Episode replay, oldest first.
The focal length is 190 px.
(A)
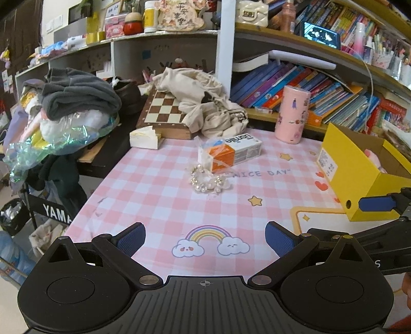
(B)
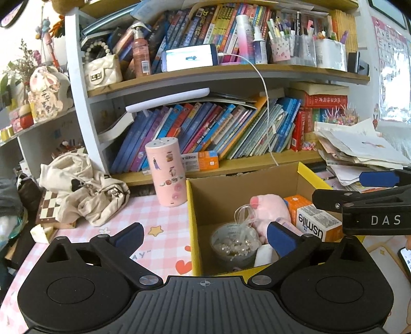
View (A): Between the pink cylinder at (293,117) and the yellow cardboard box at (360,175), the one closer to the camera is the yellow cardboard box.
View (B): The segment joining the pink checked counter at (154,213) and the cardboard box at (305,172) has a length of 37.1 cm.
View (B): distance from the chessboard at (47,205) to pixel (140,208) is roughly 30.7 cm
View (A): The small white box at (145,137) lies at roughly 45.4 cm from the camera.
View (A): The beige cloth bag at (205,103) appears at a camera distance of 50.3 cm.
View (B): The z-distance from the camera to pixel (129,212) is 48.3 cm.
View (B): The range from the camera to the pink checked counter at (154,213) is 47.0 cm.
